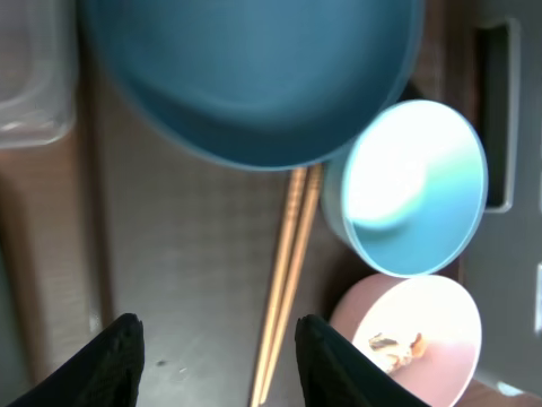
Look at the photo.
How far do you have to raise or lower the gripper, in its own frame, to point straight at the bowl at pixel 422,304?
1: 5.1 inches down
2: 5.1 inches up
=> 1: 5.1 inches down
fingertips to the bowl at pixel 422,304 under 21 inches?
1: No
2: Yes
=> 2: Yes
